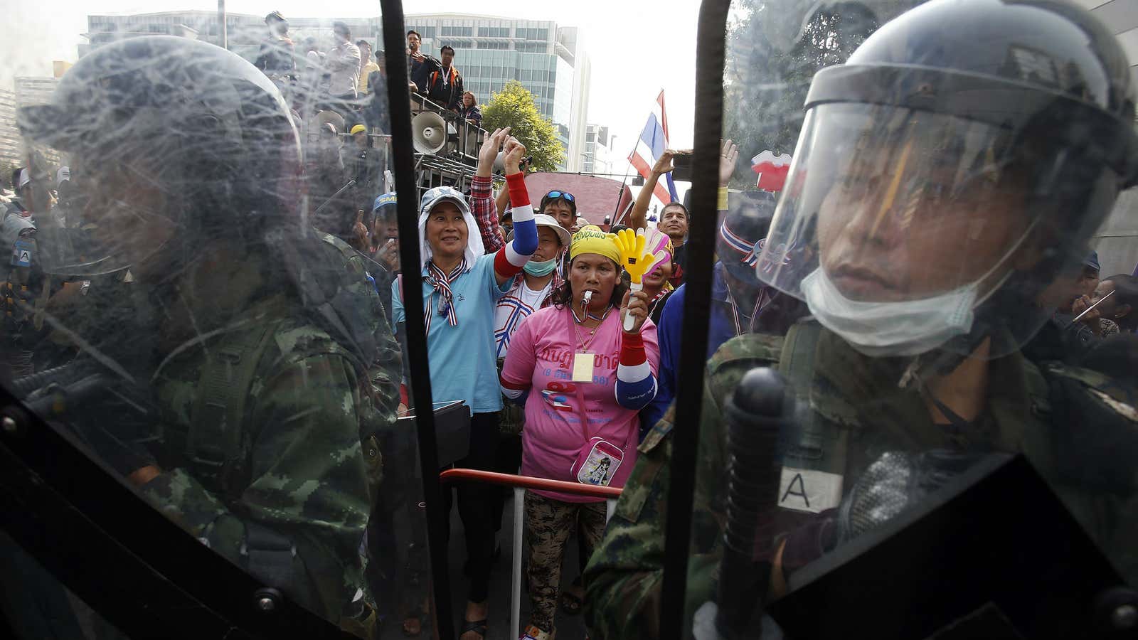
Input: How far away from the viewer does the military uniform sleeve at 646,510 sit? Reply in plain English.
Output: The military uniform sleeve at 646,510 sits 925 mm from the camera.
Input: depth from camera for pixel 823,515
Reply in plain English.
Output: Looking through the camera, pixel 823,515 is about 684 mm away.
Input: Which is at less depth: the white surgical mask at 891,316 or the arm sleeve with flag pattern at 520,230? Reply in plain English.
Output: Checking the white surgical mask at 891,316 against the arm sleeve with flag pattern at 520,230, the one with less depth is the white surgical mask.
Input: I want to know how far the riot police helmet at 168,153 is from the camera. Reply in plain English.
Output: The depth of the riot police helmet at 168,153 is 760 mm.
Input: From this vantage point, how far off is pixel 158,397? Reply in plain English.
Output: The camera's distance to pixel 158,397 comes out to 800 mm.
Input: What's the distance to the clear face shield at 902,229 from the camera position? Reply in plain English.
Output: The depth of the clear face shield at 902,229 is 736 mm.
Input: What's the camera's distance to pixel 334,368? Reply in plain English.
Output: The camera is separated from pixel 334,368 by 833 mm.
